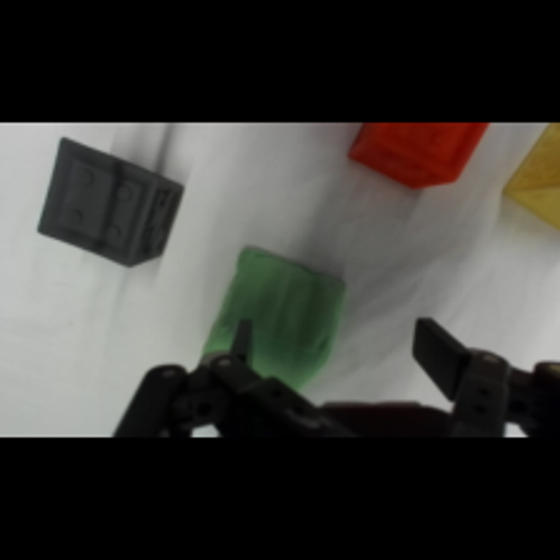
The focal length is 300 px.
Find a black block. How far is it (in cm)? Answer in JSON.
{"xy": [106, 203], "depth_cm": 17.2}
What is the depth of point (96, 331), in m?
0.24
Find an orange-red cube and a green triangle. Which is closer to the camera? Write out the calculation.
Orange-red cube: at (413, 148), depth ≈ 16.6 cm
Green triangle: at (281, 313), depth ≈ 19.7 cm
Compare the depths: 16.6 < 19.7
Closer: orange-red cube
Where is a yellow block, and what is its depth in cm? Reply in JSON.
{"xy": [541, 188], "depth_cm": 19.0}
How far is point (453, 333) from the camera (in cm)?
24.2
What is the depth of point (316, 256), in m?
0.23
